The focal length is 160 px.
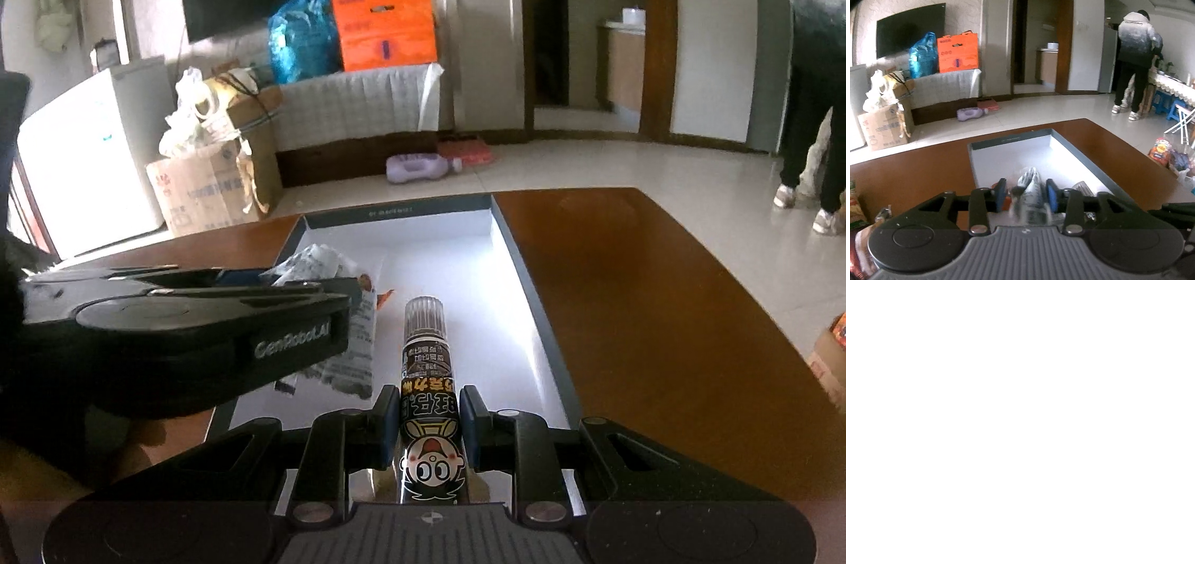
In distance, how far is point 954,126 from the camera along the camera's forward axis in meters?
1.42

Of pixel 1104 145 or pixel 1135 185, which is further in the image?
pixel 1104 145

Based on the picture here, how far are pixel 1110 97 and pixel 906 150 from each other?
3218mm

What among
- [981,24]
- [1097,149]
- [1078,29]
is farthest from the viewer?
[1078,29]

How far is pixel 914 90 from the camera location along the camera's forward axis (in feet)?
3.96

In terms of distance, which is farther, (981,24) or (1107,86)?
(1107,86)

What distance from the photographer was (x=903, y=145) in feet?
3.68

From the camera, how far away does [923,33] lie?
122.9cm

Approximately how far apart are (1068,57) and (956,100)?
1.77 metres

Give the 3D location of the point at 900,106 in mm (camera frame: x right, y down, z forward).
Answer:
(-969, -288, 939)

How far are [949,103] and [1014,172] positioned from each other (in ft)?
5.03

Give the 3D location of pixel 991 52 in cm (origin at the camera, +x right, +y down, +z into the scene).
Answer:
(-42.0, -112.8, 173.8)

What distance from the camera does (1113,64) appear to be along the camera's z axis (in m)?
2.58

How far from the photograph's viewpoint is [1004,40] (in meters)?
1.71

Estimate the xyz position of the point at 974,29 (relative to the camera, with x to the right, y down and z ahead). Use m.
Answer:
(-0.623, -1.384, 1.529)

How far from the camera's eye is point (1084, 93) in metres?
2.64

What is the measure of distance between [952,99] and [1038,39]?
8.087ft

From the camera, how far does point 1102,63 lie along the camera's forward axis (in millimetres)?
2463

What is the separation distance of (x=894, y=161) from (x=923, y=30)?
1.83 meters

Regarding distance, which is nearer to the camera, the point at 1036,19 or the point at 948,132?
the point at 948,132

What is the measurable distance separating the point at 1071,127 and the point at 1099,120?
1.45 meters

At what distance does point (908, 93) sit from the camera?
3.479 ft

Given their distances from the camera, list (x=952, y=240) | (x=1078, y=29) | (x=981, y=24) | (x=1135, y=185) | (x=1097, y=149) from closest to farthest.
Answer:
(x=952, y=240) < (x=1135, y=185) < (x=1097, y=149) < (x=981, y=24) < (x=1078, y=29)
